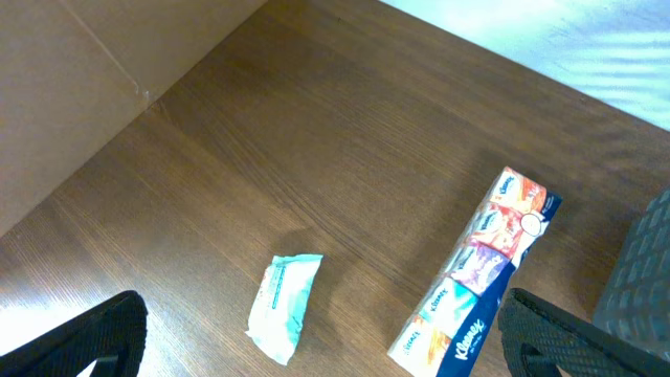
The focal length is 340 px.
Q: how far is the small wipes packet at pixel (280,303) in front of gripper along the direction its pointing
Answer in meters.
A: Around 0.220 m to go.
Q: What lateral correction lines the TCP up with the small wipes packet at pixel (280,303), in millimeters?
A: Maybe 63 mm left.
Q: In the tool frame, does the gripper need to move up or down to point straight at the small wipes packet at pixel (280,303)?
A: Shift down.
